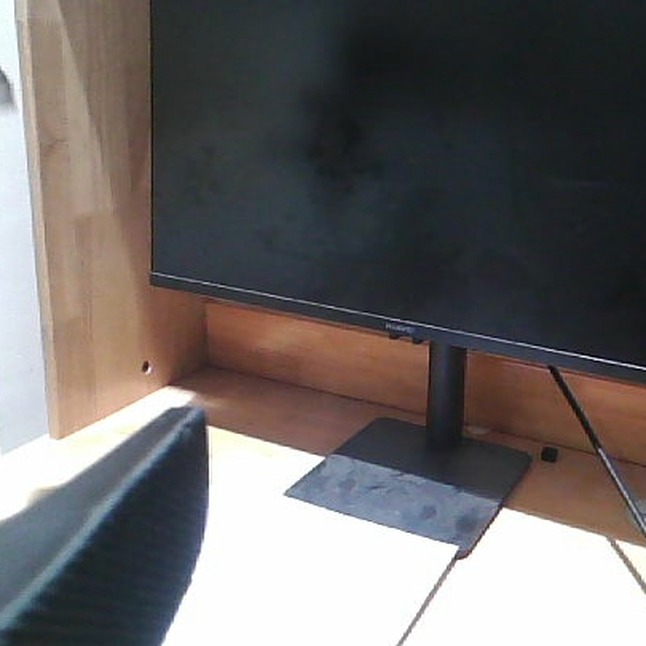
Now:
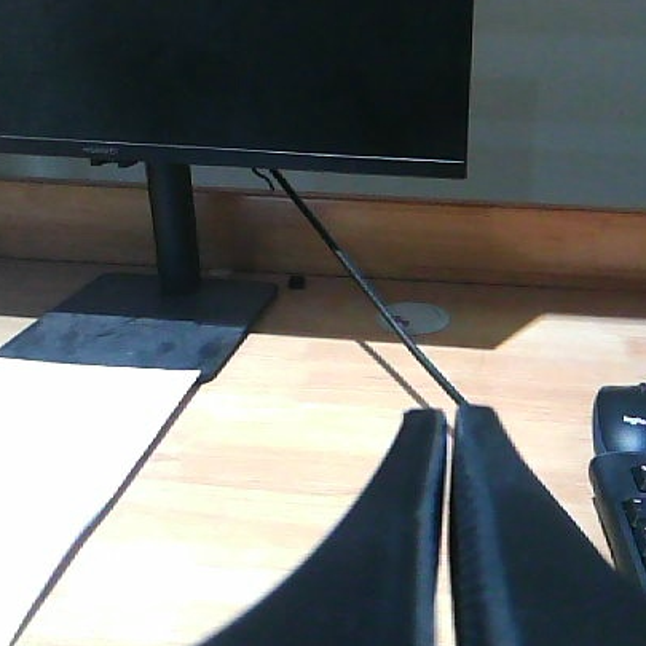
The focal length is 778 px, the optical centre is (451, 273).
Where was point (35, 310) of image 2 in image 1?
[322, 448]
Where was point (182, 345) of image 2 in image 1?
[442, 512]
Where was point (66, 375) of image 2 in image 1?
[343, 529]
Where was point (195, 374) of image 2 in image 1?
[453, 550]
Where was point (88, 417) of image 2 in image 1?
[359, 581]
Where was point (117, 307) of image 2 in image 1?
[388, 457]
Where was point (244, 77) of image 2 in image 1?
[532, 279]
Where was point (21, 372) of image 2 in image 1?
[305, 520]
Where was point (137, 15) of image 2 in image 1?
[448, 217]
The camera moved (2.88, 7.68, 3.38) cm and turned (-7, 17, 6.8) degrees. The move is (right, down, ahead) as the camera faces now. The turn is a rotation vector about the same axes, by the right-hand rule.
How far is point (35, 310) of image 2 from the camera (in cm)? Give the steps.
Match in image 1: (322, 448)
Lens distortion: small
Corrected for the turn = (322, 448) rotated by (7, -17, -6.8) degrees = (90, 391)
Disparity in y = 391 - 310 = 81 px
Pixels from centre = 391 - 273 = 118 px
Depth = (focal length * move down - pixels from centre * move ahead) / disparity = (778 * 7.68 - 118 * 3.38) / 81 = (5975.04 - 398.84) / 81 = 5576.2 / 81 = 68.8 cm
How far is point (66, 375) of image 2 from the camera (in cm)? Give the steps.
Match in image 1: (343, 529)
Lens distortion: small
Corrected for the turn = (343, 529) rotated by (7, -17, -6.8) degrees = (127, 469)
Disparity in y = 469 - 375 = 94 px
Pixels from centre = 469 - 273 = 196 px
Depth = (focal length * move down - pixels from centre * move ahead) / disparity = (778 * 7.68 - 196 * 3.38) / 94 = (5975.04 - 662.48) / 94 = 5312.56 / 94 = 56.5 cm
